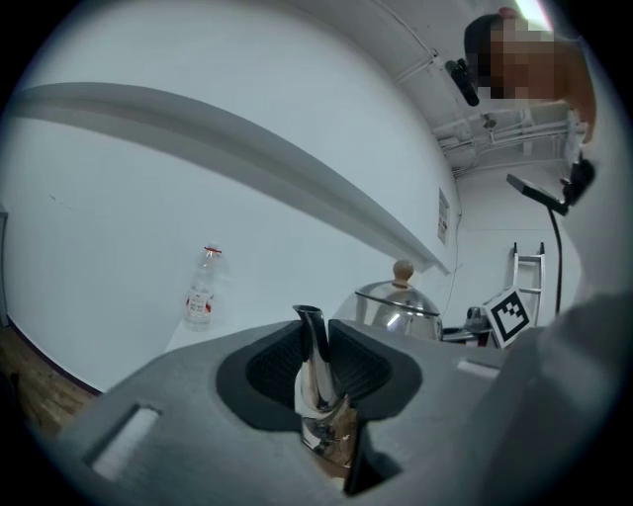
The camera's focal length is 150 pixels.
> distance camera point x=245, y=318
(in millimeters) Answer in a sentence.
Measured from the camera, point x=245, y=318 is 477 mm away.
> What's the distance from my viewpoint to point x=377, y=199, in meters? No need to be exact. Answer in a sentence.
The range from the camera to point x=377, y=199 is 0.61 m.
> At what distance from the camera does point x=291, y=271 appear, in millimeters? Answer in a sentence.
Looking through the camera, point x=291, y=271 is about 546 mm away.
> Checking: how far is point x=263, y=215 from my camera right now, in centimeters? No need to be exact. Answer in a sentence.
Along the camera's viewing axis, point x=263, y=215 is 47 cm out.
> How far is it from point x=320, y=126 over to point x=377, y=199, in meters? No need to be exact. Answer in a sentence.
The distance separating point x=320, y=126 and point x=377, y=199 is roughly 0.37 m.
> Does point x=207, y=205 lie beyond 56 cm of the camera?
no
